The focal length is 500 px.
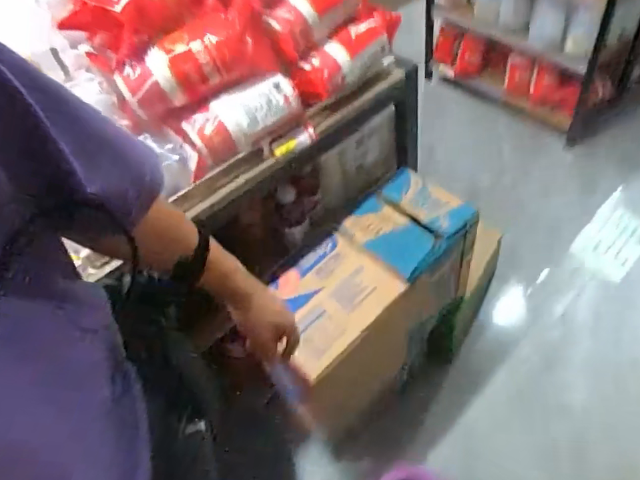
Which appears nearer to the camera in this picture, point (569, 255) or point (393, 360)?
point (393, 360)

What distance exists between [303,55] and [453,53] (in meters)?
1.536

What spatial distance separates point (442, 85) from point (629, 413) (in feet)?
5.160

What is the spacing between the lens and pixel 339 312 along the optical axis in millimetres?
1010

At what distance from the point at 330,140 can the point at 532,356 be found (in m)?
1.142

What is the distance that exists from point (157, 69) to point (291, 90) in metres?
0.230

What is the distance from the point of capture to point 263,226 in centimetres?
108.7

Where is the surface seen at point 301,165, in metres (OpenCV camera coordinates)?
(-0.037, -0.160, 1.044)

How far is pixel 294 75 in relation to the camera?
90.9 cm

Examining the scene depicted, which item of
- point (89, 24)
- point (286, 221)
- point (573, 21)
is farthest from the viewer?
point (573, 21)

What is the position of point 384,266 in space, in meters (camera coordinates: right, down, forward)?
(0.134, 0.050, 1.042)

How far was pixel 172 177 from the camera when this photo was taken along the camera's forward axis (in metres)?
0.826

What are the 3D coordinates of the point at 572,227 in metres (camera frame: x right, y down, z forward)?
(0.997, -0.052, 1.909)

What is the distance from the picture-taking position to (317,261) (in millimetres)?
1079

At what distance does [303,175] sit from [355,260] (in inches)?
8.29

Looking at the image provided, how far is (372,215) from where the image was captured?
3.672 ft

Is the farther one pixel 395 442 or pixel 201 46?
pixel 395 442

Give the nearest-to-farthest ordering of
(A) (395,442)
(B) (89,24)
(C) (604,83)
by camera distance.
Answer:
(B) (89,24) → (A) (395,442) → (C) (604,83)

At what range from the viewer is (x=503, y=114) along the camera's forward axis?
7.454 feet

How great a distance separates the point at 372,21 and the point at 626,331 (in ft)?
4.317

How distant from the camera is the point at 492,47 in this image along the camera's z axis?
2049 millimetres

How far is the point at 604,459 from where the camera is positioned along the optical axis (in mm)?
1412
